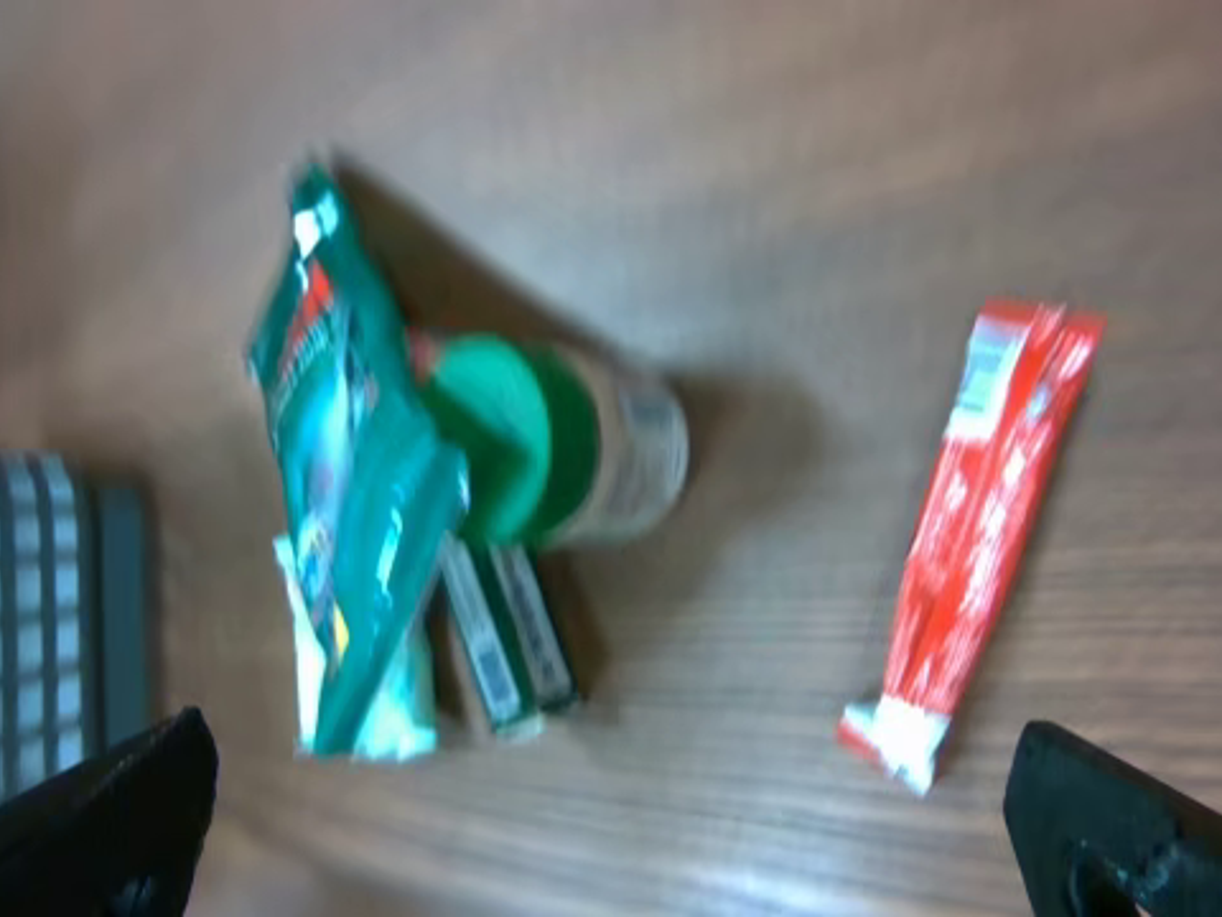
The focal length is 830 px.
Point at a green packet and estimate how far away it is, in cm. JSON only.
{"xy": [372, 475], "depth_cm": 26.7}
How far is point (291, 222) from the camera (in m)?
0.466
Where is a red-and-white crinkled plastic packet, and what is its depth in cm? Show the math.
Location: (1034, 342)
Endpoints: (889, 769), (1045, 306)
Size in pixels = sqrt((1045 - 889)^2 + (769 - 306)^2) = 489 px
Actual size ≈ 14.5 cm
Distance from the camera = focal length * actual size / size in pixels = 830 * 14.5 / 489 = 24.6 cm
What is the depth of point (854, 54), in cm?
27.7
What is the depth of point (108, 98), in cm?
61.9
